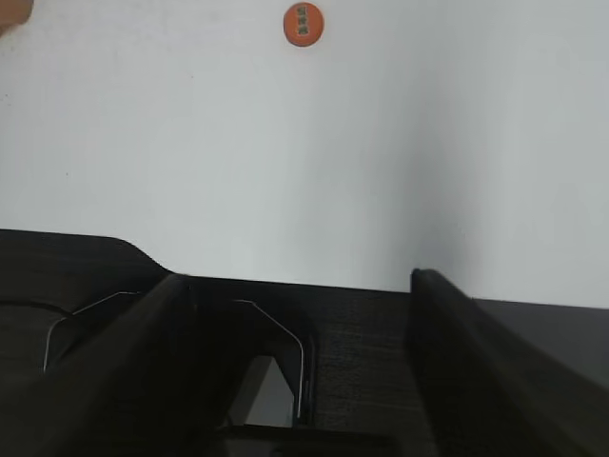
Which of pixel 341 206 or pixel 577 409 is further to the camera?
pixel 341 206

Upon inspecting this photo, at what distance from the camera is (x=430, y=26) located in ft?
1.126

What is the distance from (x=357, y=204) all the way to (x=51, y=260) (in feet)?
3.463

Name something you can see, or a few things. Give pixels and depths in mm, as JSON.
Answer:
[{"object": "cap", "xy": [302, 22], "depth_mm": 336}]

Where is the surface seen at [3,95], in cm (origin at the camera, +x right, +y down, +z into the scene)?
(-23.2, -8.8, 36.0)

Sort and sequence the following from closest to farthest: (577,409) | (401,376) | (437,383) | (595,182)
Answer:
(577,409), (437,383), (595,182), (401,376)

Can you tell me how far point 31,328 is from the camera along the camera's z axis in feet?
3.801

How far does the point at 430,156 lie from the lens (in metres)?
0.339

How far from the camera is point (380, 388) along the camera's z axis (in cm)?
110.5

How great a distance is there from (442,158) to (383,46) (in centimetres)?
9.3

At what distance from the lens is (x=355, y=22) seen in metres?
0.347

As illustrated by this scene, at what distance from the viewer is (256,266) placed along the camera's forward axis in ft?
1.124

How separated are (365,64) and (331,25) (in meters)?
0.039

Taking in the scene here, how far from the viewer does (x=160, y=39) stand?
355 mm

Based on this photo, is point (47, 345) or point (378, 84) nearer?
point (378, 84)

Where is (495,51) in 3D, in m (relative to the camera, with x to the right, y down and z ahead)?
(0.136, -0.115, 0.340)

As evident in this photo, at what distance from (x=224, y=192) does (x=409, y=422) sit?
963mm

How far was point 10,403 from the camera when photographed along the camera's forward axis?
0.068m
